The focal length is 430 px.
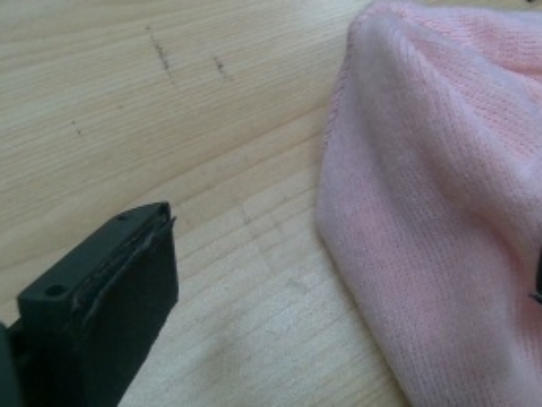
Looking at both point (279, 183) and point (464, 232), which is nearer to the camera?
point (464, 232)

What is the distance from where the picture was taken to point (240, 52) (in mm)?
194

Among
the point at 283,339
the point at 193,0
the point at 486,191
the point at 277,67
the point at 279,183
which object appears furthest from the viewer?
the point at 193,0

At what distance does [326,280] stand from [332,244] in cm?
1.3

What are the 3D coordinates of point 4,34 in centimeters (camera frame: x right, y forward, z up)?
(-12.1, 20.5, 7.7)

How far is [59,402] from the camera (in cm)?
6.6

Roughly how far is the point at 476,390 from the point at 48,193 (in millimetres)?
161

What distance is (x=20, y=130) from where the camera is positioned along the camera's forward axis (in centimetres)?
18.1

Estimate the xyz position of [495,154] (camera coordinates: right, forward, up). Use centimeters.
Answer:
(6.2, 11.2, 1.4)

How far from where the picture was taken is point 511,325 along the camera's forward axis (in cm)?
10.5

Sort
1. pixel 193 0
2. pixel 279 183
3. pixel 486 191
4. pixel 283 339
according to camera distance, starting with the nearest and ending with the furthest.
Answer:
pixel 486 191
pixel 283 339
pixel 279 183
pixel 193 0

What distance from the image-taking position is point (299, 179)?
16.4cm

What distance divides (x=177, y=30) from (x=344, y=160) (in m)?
0.106

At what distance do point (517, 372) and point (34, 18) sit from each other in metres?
0.240

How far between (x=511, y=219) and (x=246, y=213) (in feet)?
0.300

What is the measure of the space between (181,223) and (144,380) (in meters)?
0.053

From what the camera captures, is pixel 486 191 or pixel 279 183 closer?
pixel 486 191

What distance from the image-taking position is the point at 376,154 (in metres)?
0.144

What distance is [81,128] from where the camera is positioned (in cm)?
18.0

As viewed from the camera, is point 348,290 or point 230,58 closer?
point 348,290

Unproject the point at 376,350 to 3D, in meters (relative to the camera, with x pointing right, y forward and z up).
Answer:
(0.034, 0.136, -0.048)

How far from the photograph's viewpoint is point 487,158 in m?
0.112

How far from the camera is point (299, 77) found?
186mm
